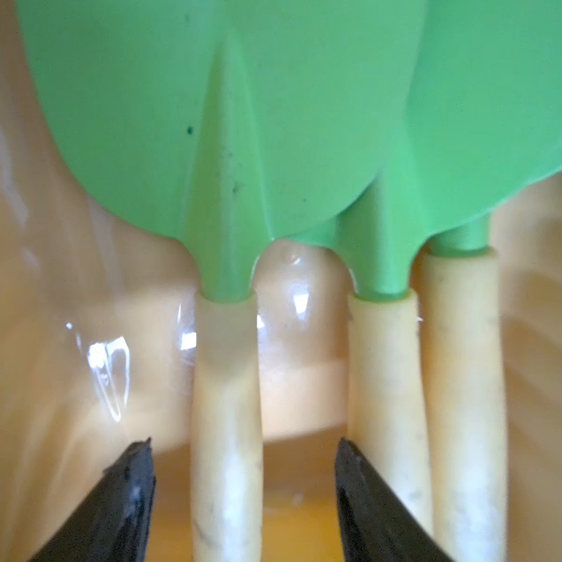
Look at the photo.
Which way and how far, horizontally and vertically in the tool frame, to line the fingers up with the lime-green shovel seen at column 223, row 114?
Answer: It's 0.4 cm to the left and 8.7 cm up in the gripper's frame.
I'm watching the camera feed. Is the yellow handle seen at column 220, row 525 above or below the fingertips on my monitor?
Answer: The yellow handle seen at column 220, row 525 appears below the fingertips in the picture.
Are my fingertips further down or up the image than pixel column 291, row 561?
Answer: In the image, the fingertips appear further up.
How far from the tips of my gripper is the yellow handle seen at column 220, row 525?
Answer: Close to 1.7 cm.
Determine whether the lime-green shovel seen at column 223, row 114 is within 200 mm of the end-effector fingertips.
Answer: yes
